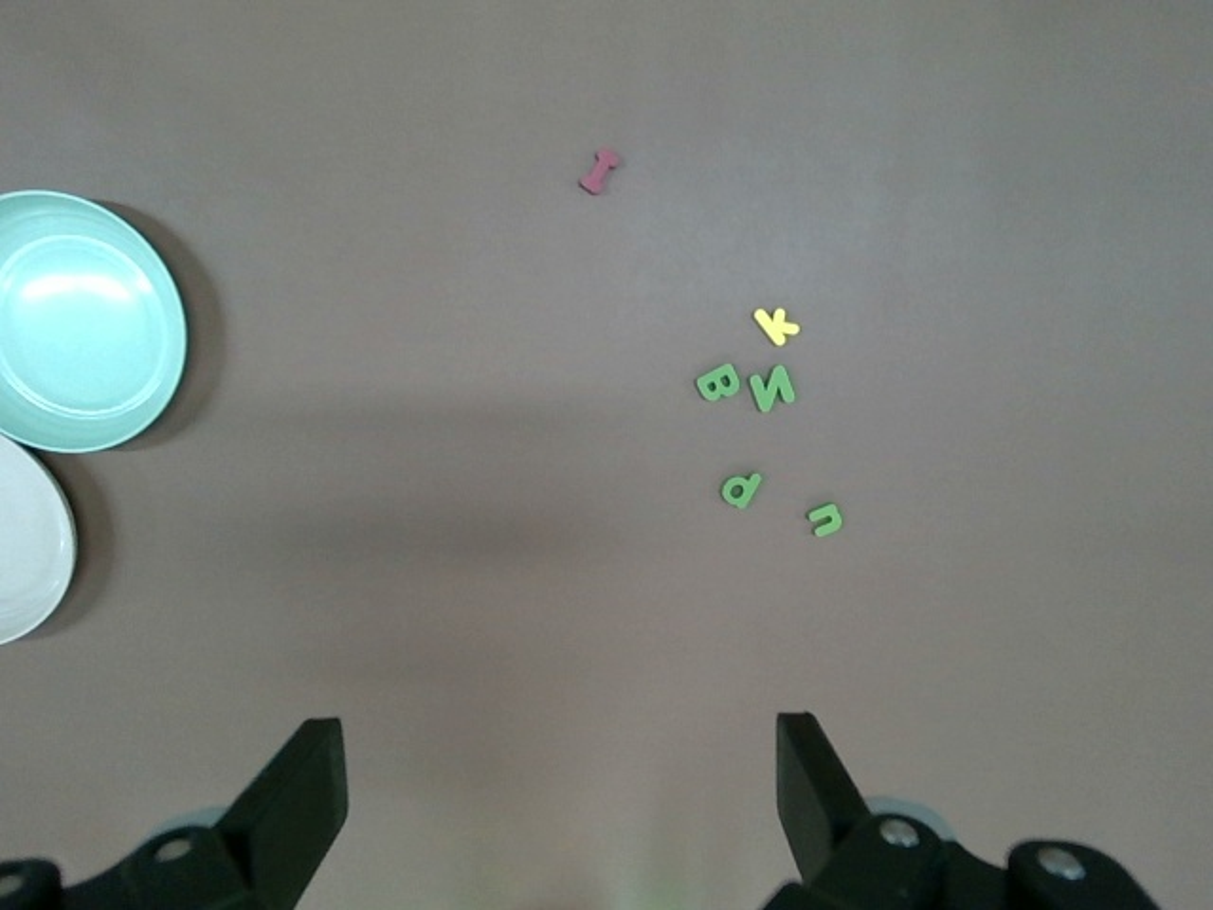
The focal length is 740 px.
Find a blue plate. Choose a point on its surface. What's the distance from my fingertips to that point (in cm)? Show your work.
Where the fingertips would meet: at (562, 725), depth ~ 16.4 cm
Blue plate: at (90, 302), depth ~ 57.9 cm
Forward = object depth - fingertip depth = 57.9 - 16.4 = 41.5 cm
Right of the fingertips ~ -40.4 cm
Down from the fingertips ~ -18.4 cm
Total distance = sqrt(forward**2 + right**2 + down**2) = sqrt(41.5**2 + (-40.4)**2 + (-18.4)**2) = 60.8 cm
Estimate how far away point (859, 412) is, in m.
0.595
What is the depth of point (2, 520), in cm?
60.8
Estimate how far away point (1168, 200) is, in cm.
56.2
